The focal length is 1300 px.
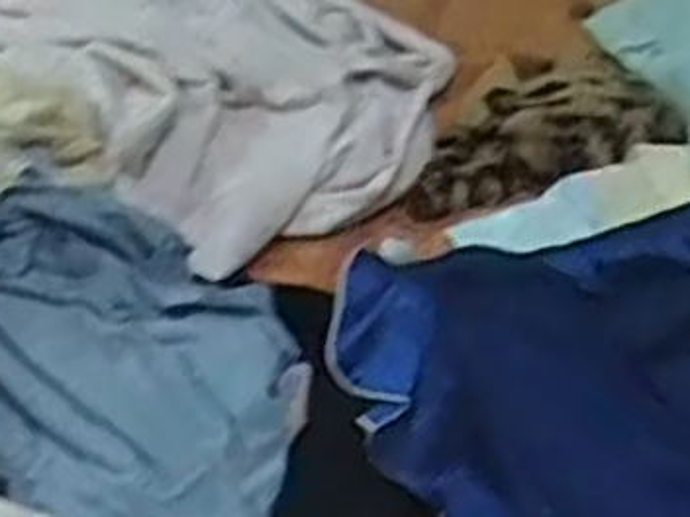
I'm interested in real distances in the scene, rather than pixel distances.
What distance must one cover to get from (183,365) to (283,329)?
8.3 cm

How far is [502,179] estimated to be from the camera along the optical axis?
1077mm

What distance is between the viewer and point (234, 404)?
2.546 feet

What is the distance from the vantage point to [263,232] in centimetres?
100.7

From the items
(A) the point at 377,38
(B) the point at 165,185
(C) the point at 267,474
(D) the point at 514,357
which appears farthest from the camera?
(A) the point at 377,38

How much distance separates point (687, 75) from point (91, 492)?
0.606 meters

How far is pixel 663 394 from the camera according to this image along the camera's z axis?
2.775 ft

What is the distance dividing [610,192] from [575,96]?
11.3cm

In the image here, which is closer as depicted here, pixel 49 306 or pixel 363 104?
pixel 49 306

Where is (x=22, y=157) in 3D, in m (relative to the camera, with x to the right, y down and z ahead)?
(-0.220, -0.069, 0.874)

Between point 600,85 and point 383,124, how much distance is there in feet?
0.702

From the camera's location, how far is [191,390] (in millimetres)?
774

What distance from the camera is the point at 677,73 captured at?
1.076 meters

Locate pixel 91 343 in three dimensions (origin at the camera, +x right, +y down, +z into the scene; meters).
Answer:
(-0.153, 0.051, 0.775)

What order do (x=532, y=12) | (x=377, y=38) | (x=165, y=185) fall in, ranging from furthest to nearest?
(x=532, y=12) > (x=377, y=38) > (x=165, y=185)

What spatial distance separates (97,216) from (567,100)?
459 millimetres

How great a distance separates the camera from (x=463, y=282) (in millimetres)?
884

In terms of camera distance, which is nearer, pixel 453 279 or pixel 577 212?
pixel 453 279

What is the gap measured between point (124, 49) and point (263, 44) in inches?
6.23

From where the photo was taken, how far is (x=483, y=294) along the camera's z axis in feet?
2.888

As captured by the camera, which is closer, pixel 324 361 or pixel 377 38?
pixel 324 361

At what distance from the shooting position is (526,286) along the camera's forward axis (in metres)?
0.904

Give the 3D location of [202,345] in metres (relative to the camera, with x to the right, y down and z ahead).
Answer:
(-0.089, 0.054, 0.804)
